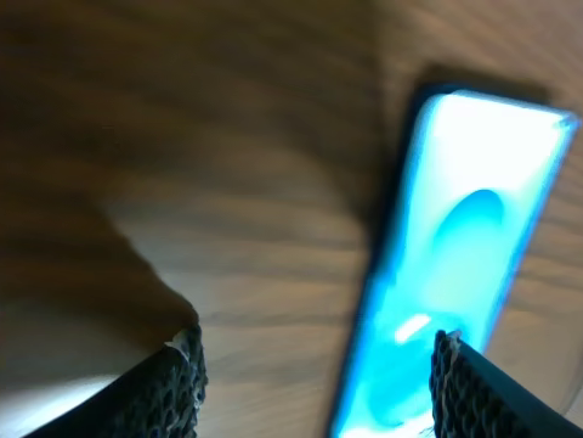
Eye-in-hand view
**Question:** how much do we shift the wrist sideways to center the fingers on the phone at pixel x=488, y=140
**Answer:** 0.050 meters to the right.

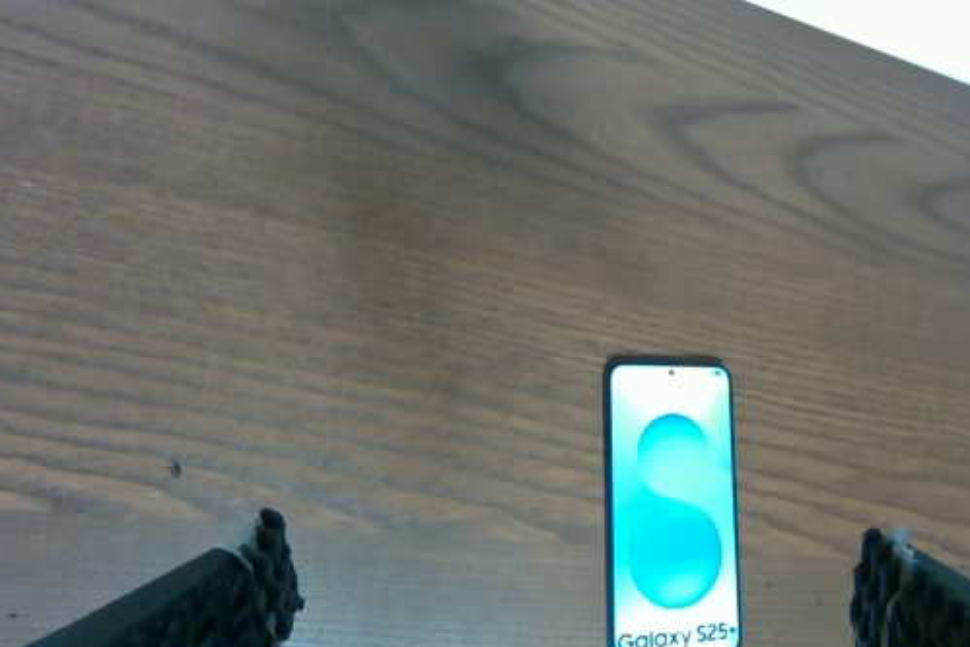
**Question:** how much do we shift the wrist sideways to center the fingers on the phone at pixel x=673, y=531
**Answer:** 0.049 meters to the right.

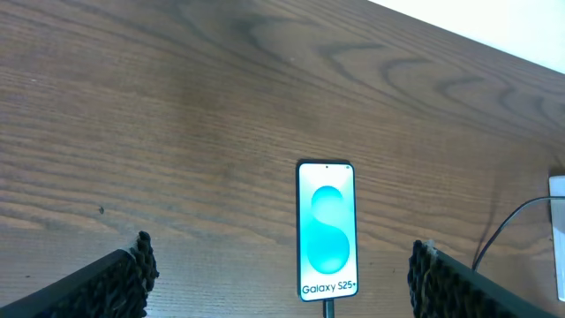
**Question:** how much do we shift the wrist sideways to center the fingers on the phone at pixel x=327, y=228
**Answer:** 0.050 meters to the right.

